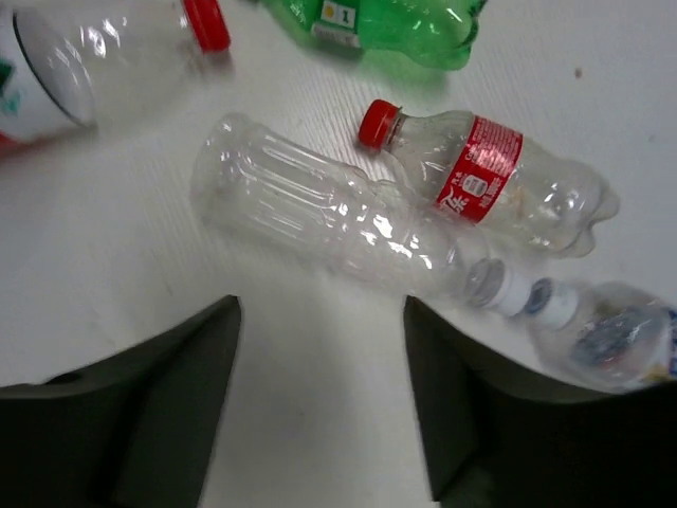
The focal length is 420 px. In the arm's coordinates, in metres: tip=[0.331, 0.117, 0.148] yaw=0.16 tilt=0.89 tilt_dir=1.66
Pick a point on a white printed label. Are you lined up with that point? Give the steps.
White printed label: pixel (32, 116)
Going straight down, the gripper lands at: (311, 283)
Offset right in the image ~ -0.157 m
Offset up in the image ~ 0.094 m
Image right, in the arm's axes = (cos(yaw), sin(yaw)) = (cos(0.16), sin(0.16)) = (0.987, 0.159)
Image up, in the arm's axes = (-sin(yaw), cos(yaw)) = (-0.159, 0.987)
Move = offset right * image right + offset up * image up = -0.157 * (0.987, 0.159) + 0.094 * (-0.159, 0.987) = (-0.170, 0.068) m
New position = tip + move = (0.331, 0.117) + (-0.170, 0.068) = (0.161, 0.185) m
Length of the move = sqrt((-0.170)**2 + 0.068**2) = 0.183 m
Lined up (within 0.02 m)? 0.183 >= 0.02, so no
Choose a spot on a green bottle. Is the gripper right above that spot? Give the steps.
Green bottle: pixel (434, 32)
Going straight down, the gripper lands at: (311, 283)
Offset right in the image ~ 0.066 m
Offset up in the image ~ 0.147 m
Image right, in the arm's axes = (cos(yaw), sin(yaw)) = (cos(0.16), sin(0.16)) = (0.987, 0.159)
Image up, in the arm's axes = (-sin(yaw), cos(yaw)) = (-0.159, 0.987)
Move = offset right * image right + offset up * image up = 0.066 * (0.987, 0.159) + 0.147 * (-0.159, 0.987) = (0.042, 0.156) m
New position = tip + move = (0.331, 0.117) + (0.042, 0.156) = (0.373, 0.273) m
Length of the move = sqrt(0.042**2 + 0.156**2) = 0.162 m
Lined up (within 0.02 m)? 0.162 >= 0.02, so no
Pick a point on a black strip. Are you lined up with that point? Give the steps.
Black strip: pixel (71, 119)
Going straight down, the gripper lands at: (311, 283)
Offset right in the image ~ -0.143 m
Offset up in the image ~ 0.097 m
Image right, in the arm's axes = (cos(yaw), sin(yaw)) = (cos(0.16), sin(0.16)) = (0.987, 0.159)
Image up, in the arm's axes = (-sin(yaw), cos(yaw)) = (-0.159, 0.987)
Move = offset right * image right + offset up * image up = -0.143 * (0.987, 0.159) + 0.097 * (-0.159, 0.987) = (-0.157, 0.073) m
New position = tip + move = (0.331, 0.117) + (-0.157, 0.073) = (0.174, 0.190) m
Length of the move = sqrt((-0.157)**2 + 0.073**2) = 0.173 m
Lined up (within 0.02 m)? 0.173 >= 0.02, so no
